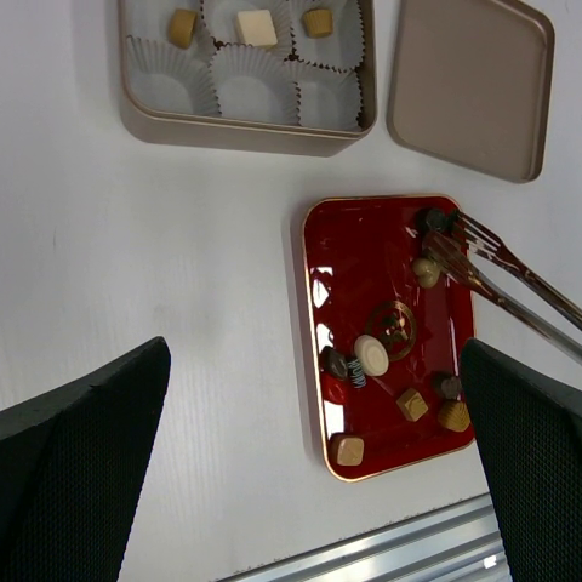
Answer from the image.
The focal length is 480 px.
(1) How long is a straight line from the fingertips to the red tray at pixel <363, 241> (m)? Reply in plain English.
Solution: I estimate 0.285 m.
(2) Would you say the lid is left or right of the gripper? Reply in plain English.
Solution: Pretty sure it's right.
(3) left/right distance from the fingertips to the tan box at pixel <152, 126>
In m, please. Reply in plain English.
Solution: It's 0.113 m to the left.
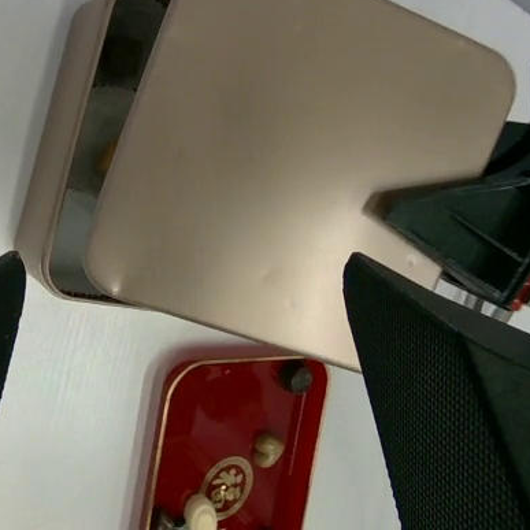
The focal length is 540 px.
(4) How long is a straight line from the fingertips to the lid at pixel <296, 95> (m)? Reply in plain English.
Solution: I estimate 0.142 m.
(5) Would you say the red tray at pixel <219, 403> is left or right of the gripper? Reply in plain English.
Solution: Pretty sure it's right.
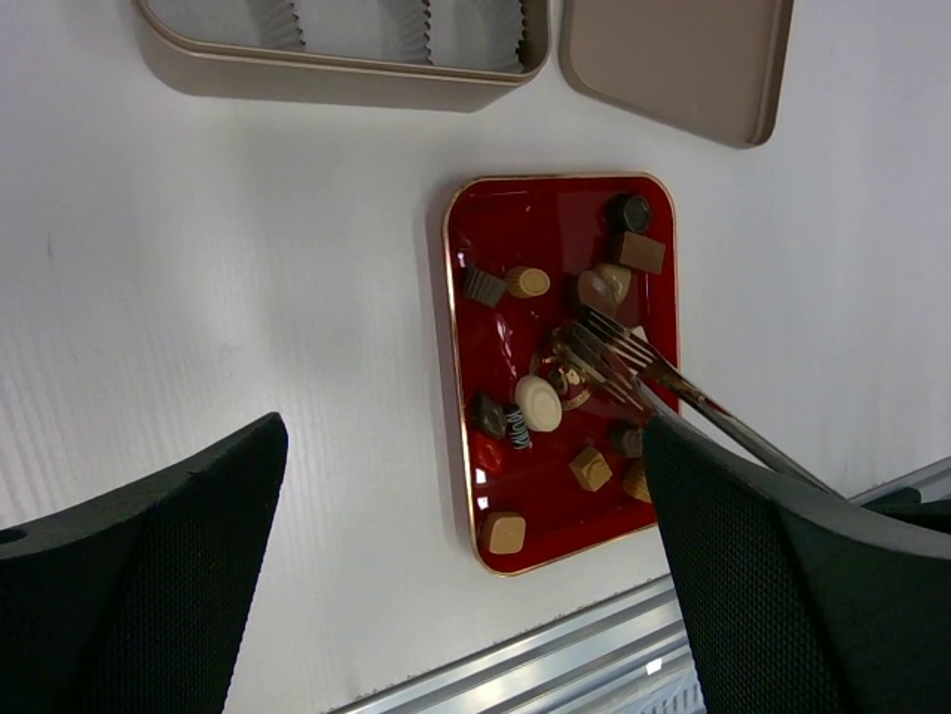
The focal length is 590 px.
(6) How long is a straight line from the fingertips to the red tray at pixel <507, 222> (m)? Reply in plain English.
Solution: I estimate 0.224 m.
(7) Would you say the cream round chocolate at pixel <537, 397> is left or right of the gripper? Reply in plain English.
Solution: Pretty sure it's right.
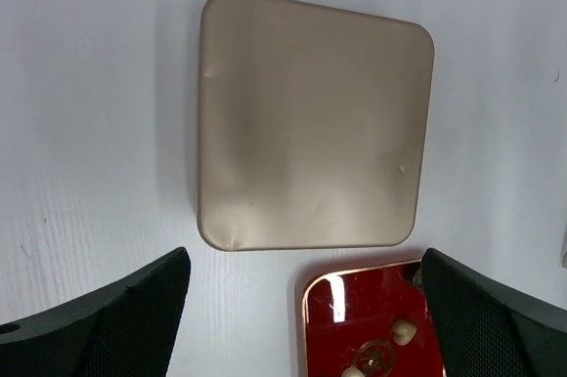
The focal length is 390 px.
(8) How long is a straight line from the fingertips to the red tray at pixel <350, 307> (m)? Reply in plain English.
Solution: I estimate 0.273 m.
